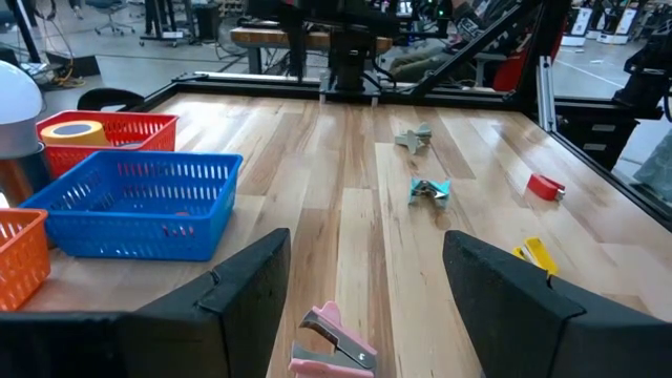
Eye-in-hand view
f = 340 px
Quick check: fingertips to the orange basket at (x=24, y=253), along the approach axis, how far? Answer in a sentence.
Projected onto the approach axis, the distance from the fingertips to the orange basket at (x=24, y=253) comes to 11.8 cm.
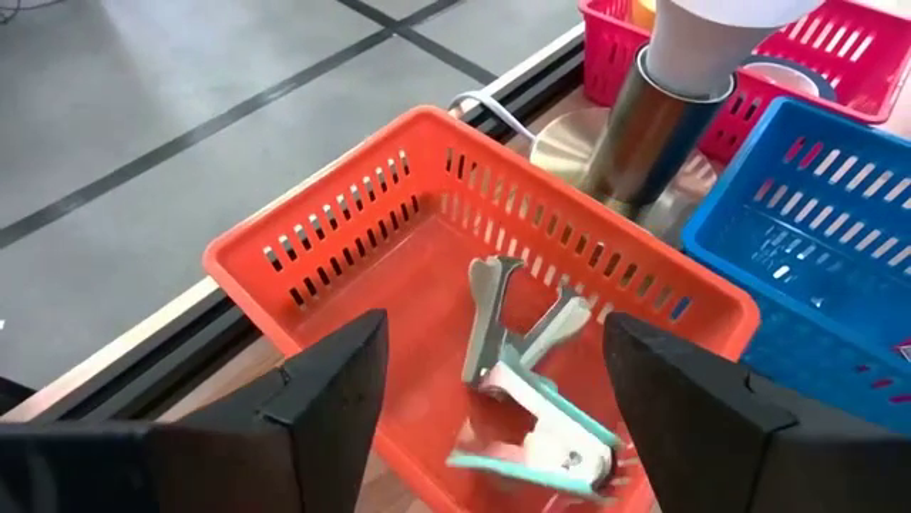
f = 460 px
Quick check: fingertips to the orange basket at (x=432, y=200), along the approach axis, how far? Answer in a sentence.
Projected onto the approach axis, the distance from the fingertips to the orange basket at (x=432, y=200) comes to 13.0 cm.
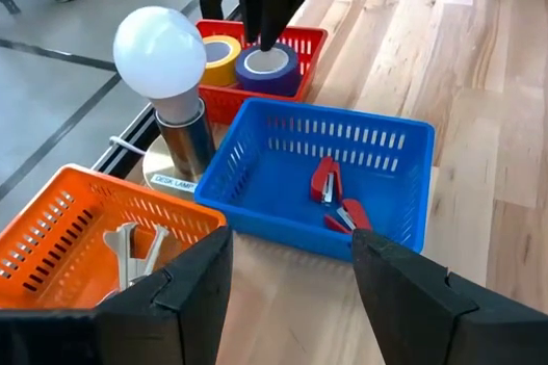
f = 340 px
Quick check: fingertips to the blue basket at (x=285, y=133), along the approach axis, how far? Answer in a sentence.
Projected onto the approach axis, the distance from the fingertips to the blue basket at (x=285, y=133) comes to 20.8 cm.
